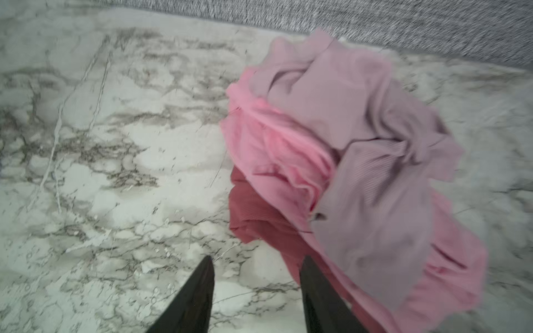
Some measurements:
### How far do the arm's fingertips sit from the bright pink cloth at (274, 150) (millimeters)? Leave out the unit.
108

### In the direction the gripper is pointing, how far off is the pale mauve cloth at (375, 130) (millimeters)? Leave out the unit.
96

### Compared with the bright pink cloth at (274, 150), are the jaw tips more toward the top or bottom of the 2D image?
bottom

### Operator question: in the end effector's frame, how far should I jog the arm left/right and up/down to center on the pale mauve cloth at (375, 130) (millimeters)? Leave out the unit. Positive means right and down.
[+105, -35]

